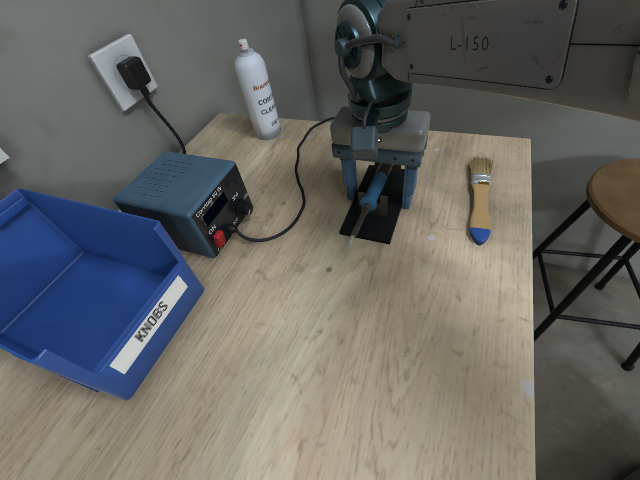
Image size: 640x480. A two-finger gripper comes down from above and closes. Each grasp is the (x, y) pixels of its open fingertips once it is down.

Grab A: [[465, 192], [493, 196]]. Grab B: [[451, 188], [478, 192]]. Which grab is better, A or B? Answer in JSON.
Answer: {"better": "A", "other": "finger_hits_object"}

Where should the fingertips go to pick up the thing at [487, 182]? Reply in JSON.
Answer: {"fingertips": [[462, 196], [497, 200]]}

